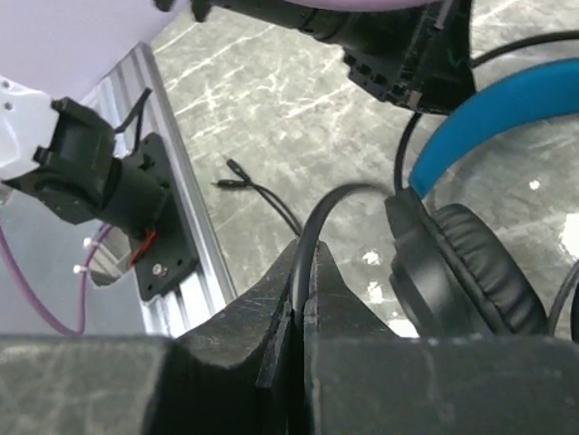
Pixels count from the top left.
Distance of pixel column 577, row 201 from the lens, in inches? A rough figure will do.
It's 11 inches away.

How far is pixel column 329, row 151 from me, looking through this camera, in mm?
Depth: 422 millimeters.

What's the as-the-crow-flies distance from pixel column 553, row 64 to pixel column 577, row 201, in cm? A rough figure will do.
Approximately 8 centimeters.

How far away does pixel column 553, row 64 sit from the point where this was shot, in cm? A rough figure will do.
28 centimeters.

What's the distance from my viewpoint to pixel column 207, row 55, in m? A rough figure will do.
0.59 meters or so.

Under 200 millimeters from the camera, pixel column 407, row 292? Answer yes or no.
no

